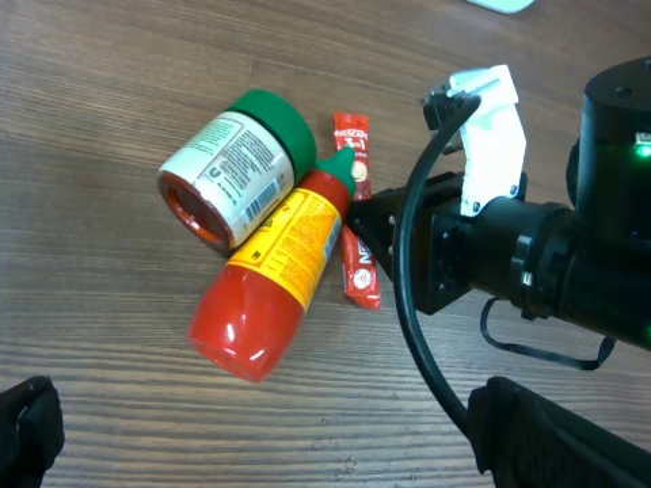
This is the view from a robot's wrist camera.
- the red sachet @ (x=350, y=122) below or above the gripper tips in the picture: above
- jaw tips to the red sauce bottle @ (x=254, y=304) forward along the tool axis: 13.5 cm
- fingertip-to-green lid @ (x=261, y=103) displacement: left 0.6 cm, up 3.2 cm, forward 20.5 cm
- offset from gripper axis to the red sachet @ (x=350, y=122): right 6.2 cm, up 0.6 cm
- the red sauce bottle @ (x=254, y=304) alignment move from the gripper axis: left 0.9 cm, down 6.5 cm
